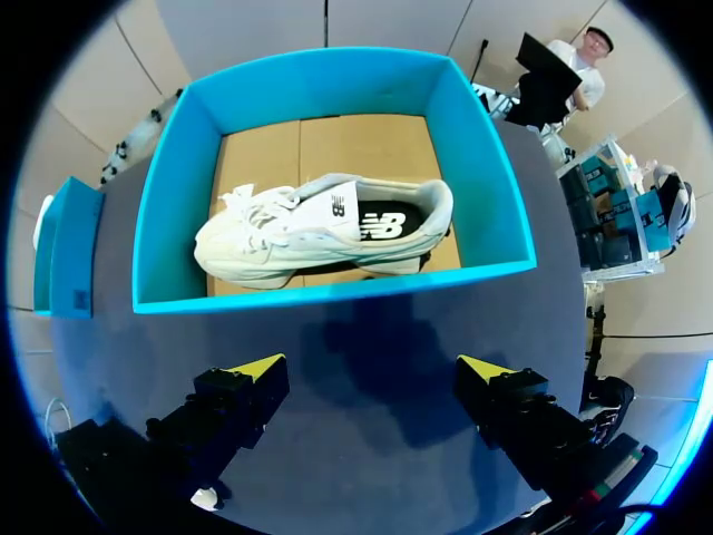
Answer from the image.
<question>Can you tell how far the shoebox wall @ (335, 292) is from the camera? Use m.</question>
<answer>0.151</answer>
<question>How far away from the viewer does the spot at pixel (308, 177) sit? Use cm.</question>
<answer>30.1</answer>
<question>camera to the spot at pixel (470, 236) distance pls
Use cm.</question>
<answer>27.7</answer>
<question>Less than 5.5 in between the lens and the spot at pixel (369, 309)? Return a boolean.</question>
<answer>False</answer>
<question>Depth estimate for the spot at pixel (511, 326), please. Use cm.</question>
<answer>31.1</answer>
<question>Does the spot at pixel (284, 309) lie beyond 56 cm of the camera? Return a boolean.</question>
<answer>False</answer>
